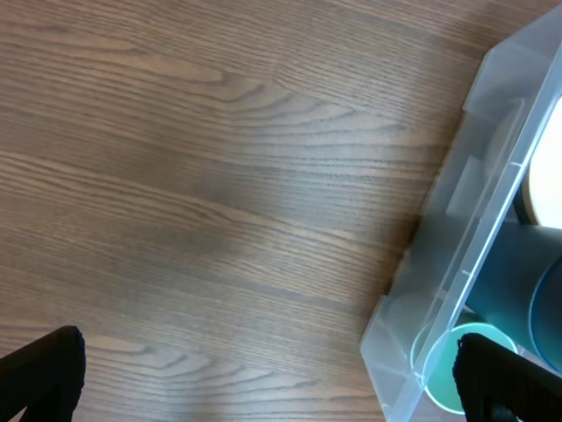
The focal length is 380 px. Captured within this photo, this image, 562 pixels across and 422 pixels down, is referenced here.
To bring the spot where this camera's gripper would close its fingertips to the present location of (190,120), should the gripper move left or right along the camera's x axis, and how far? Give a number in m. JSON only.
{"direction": "left", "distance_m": 0.085}

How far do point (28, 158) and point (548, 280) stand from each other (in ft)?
1.409

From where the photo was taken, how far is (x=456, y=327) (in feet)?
0.969

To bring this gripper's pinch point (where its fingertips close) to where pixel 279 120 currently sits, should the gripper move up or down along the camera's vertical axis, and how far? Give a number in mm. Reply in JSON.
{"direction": "up", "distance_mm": 123}

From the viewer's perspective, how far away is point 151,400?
1.321 ft

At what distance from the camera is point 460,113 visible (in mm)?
385

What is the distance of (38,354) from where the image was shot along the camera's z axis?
7.6 centimetres

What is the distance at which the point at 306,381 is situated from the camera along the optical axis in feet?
1.354

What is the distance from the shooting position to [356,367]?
0.415 meters

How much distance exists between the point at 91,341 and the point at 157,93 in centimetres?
26.2

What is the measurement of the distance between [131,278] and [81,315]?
6.6 cm

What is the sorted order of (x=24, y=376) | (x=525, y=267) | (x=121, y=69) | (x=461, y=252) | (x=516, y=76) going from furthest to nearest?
1. (x=121, y=69)
2. (x=516, y=76)
3. (x=461, y=252)
4. (x=525, y=267)
5. (x=24, y=376)

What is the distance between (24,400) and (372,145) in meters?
0.356

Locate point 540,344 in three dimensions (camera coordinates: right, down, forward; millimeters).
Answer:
(150, 77, 220)

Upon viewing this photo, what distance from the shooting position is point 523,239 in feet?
0.862

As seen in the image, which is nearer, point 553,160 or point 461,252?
point 461,252

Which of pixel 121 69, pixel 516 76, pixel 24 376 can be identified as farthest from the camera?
pixel 121 69

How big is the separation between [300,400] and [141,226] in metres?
0.253

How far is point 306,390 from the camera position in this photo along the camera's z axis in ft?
1.359

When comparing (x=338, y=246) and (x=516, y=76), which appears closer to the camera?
(x=516, y=76)

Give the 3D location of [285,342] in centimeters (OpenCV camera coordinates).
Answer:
(0.4, 14.0, 40.4)

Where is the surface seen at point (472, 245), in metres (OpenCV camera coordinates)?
(0.133, 0.024, 0.266)

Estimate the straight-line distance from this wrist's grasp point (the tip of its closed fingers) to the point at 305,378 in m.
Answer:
0.351

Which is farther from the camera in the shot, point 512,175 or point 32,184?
point 32,184

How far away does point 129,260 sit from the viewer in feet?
1.245

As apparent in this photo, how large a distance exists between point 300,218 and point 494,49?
0.248 meters

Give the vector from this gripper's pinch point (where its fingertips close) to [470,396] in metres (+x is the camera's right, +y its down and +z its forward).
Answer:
(0.048, 0.010, -0.005)
